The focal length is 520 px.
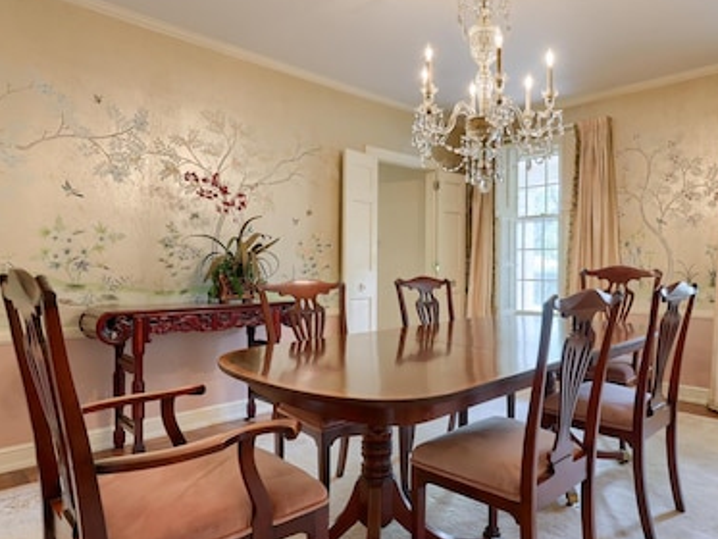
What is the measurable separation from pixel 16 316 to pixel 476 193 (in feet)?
14.4

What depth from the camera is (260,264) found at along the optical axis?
3.98 m

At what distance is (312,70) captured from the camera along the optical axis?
164 inches

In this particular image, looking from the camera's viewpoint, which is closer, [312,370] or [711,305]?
[312,370]

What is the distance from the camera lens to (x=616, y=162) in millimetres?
4116

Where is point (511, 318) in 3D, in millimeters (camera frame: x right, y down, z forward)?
(928, 295, 3017)

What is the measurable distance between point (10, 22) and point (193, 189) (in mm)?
1226

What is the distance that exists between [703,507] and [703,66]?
10.4 feet

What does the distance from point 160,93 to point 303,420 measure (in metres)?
2.45

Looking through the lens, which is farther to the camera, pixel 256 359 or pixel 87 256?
pixel 87 256

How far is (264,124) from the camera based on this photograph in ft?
13.2

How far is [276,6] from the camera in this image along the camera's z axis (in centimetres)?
319

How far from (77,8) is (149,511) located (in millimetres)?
3039

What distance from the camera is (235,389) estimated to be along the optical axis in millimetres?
3944

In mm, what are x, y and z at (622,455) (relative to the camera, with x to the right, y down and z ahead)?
(1325, 934, 2420)

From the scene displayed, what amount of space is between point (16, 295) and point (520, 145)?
392 cm

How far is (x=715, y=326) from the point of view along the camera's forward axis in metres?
3.43

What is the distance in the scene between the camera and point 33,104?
3.20 metres

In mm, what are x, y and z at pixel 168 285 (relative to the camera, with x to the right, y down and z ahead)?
(-1176, 100, 3656)

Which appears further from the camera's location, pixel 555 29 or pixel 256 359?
pixel 555 29

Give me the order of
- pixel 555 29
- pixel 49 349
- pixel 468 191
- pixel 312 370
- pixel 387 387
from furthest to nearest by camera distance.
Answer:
pixel 468 191 → pixel 555 29 → pixel 312 370 → pixel 387 387 → pixel 49 349

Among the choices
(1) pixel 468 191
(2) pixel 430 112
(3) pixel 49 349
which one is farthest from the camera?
(1) pixel 468 191

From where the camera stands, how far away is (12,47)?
3.14m
